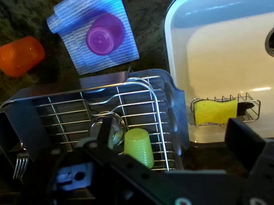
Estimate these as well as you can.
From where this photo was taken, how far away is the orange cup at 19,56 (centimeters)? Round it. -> 45 cm
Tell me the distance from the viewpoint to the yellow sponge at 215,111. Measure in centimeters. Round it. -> 60 cm
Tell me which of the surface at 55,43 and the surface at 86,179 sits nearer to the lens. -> the surface at 86,179
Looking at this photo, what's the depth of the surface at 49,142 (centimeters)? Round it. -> 56 cm
